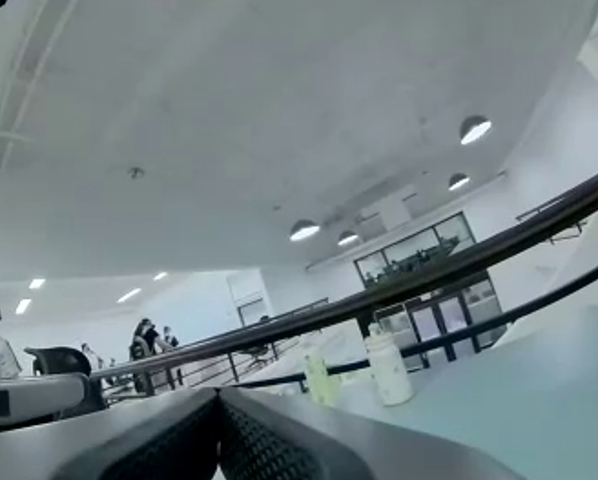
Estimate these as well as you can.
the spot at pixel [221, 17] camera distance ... 215.3 cm
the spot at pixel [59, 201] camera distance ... 257.4 cm
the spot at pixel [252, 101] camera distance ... 334.0 cm
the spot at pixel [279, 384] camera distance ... 108.7 cm
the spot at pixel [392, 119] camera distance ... 498.1 cm
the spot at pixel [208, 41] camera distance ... 231.6 cm
